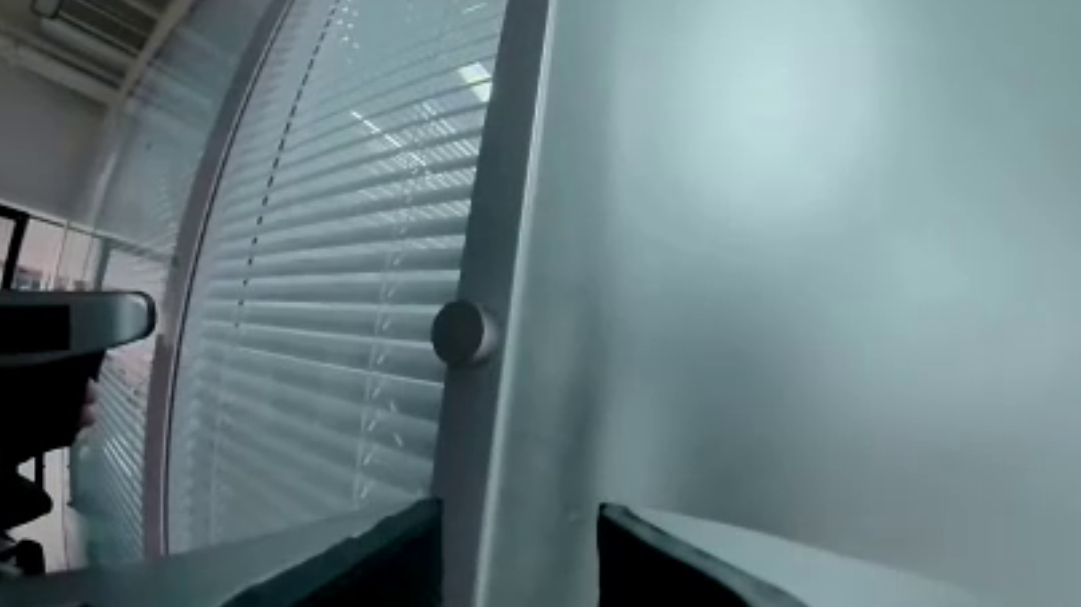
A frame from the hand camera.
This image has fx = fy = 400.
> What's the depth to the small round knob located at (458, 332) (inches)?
I'd estimate 7.4 in.
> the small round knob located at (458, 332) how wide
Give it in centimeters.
About 3.3 cm, judging by the image.
